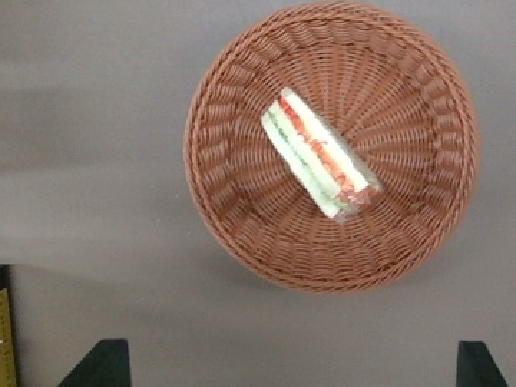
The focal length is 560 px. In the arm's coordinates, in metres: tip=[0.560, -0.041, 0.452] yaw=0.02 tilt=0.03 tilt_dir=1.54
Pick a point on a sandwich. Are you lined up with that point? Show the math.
Sandwich: at (320, 158)
Where the gripper would land: (322, 177)
Offset right in the picture ≈ -0.002 m
Offset up in the picture ≈ 0.016 m
Picture right, in the arm's axes = (cos(yaw), sin(yaw)) = (cos(0.02), sin(0.02)) = (1.000, 0.020)
Picture up, in the arm's axes = (-sin(yaw), cos(yaw)) = (-0.020, 1.000)
Move = offset right × picture right + offset up × picture up = -0.002 × (1.000, 0.020) + 0.016 × (-0.020, 1.000) = (-0.002, 0.016) m
Target = tip + move = (0.560, -0.041) + (-0.002, 0.016) = (0.558, -0.025) m
Length of the move = √((-0.002)² + 0.016²) = 0.016 m
Lined up (within 0.02 m)? 0.016 < 0.02, so yes
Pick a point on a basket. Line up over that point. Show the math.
Basket: at (237, 197)
Where the gripper would land: (322, 177)
Offset right in the picture ≈ -0.094 m
Offset up in the picture ≈ -0.035 m
Picture right, in the arm's axes = (cos(yaw), sin(yaw)) = (cos(0.02), sin(0.02)) = (1.000, 0.020)
Picture up, in the arm's axes = (-sin(yaw), cos(yaw)) = (-0.020, 1.000)
Move = offset right × picture right + offset up × picture up = -0.094 × (1.000, 0.020) + (-0.035) × (-0.020, 1.000) = (-0.093, -0.037) m
Target = tip + move = (0.560, -0.041) + (-0.093, -0.037) = (0.467, -0.078) m
Length of the move = √((-0.093)² + (-0.037)²) = 0.100 m
Lined up to begin with (within 0.02 m)? 0.100 ≥ 0.02, so no
